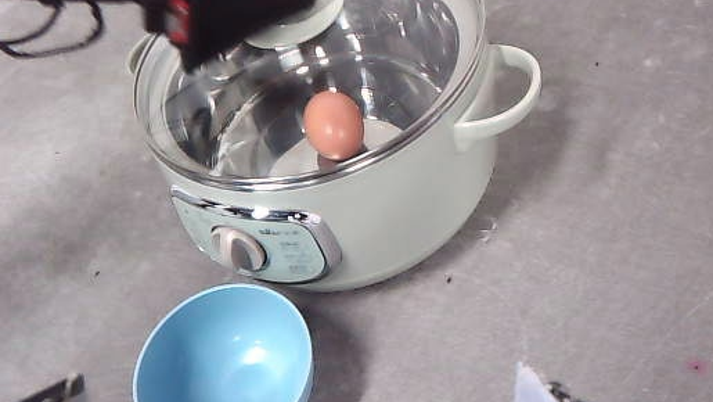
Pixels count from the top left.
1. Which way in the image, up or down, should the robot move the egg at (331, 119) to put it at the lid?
up
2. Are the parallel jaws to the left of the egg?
yes
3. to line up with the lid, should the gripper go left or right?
right
